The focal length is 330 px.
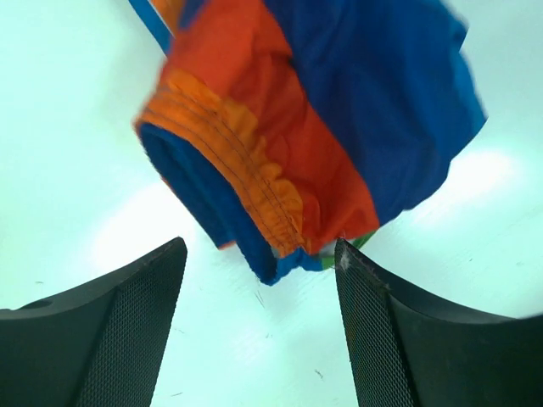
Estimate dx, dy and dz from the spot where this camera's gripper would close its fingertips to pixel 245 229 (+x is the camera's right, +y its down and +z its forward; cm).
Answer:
(-1.5, 0.2, 12.4)

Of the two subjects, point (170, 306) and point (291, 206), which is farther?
point (291, 206)

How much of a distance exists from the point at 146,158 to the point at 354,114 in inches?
7.40

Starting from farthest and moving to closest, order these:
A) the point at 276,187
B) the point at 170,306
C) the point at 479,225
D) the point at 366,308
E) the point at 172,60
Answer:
the point at 479,225, the point at 276,187, the point at 172,60, the point at 170,306, the point at 366,308

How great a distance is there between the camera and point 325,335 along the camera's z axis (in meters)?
0.35

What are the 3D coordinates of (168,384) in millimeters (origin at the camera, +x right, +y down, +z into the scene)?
(-104, 180, 335)

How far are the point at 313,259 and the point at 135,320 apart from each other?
21.5cm

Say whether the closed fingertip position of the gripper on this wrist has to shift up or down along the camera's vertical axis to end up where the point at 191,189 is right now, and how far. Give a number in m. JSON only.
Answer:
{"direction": "up", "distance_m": 0.030}

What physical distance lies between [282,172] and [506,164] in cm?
24.4

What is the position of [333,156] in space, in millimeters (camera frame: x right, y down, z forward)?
(53, -43, 285)

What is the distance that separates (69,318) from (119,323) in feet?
0.07

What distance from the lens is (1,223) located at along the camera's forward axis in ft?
0.98

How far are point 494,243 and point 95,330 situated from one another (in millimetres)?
393

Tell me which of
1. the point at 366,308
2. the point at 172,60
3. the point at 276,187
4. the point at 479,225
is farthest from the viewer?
the point at 479,225

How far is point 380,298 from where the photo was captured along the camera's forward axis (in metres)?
0.09

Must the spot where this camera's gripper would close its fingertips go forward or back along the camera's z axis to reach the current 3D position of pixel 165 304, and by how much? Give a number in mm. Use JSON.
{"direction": "back", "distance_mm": 28}

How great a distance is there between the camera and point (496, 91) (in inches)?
12.98

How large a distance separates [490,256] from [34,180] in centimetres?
45.8

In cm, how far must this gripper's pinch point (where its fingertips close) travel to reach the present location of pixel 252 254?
13.2

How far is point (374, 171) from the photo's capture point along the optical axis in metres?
0.28

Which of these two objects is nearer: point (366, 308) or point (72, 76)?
point (366, 308)

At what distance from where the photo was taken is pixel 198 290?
0.33 metres

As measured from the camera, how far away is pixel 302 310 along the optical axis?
13.37 inches

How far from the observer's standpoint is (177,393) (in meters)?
0.34

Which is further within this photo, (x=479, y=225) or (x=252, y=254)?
(x=479, y=225)

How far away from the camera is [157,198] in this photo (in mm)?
309

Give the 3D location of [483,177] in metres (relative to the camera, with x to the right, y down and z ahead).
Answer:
(0.218, -0.030, 0.341)
